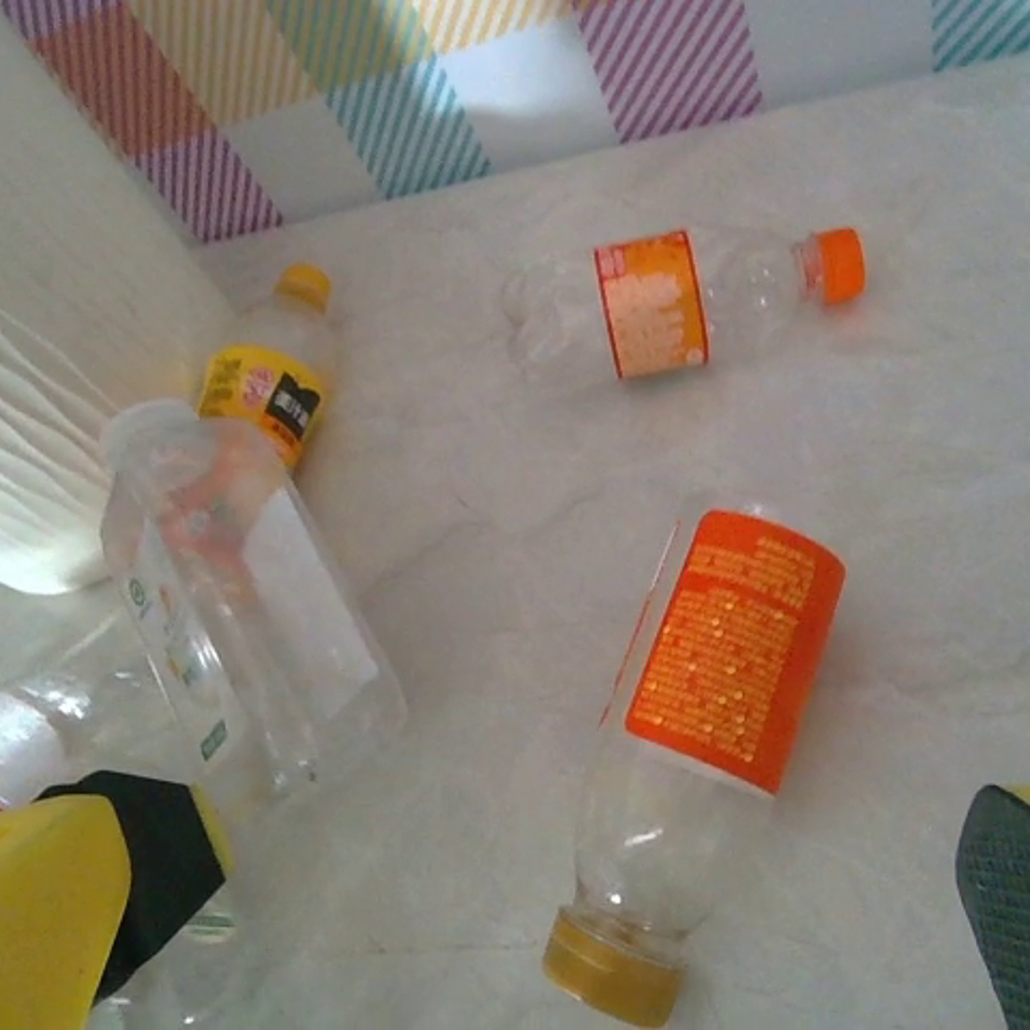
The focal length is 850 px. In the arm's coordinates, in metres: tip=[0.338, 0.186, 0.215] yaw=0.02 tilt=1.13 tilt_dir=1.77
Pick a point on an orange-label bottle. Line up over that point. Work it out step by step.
Orange-label bottle: at (728, 655)
Where the gripper would land: (798, 1021)
Offset right in the picture ≈ 0.006 m, after correcting for the viewing angle (in raw pixels, the point is left of the landing spot)
Offset up in the picture ≈ 0.086 m
Picture right, in the arm's axes = (cos(yaw), sin(yaw)) = (cos(0.02), sin(0.02)) = (1.000, 0.020)
Picture up, in the arm's axes = (-sin(yaw), cos(yaw)) = (-0.020, 1.000)
Move = offset right * picture right + offset up * picture up = 0.006 * (1.000, 0.020) + 0.086 * (-0.020, 1.000) = (0.004, 0.086) m
New position = tip + move = (0.338, 0.186) + (0.004, 0.086) = (0.342, 0.272) m
Distance to move = sqrt(0.004^2 + 0.086^2) = 0.086 m
Lined up before the move (within 0.02 m)? 0.086 >= 0.02, so no
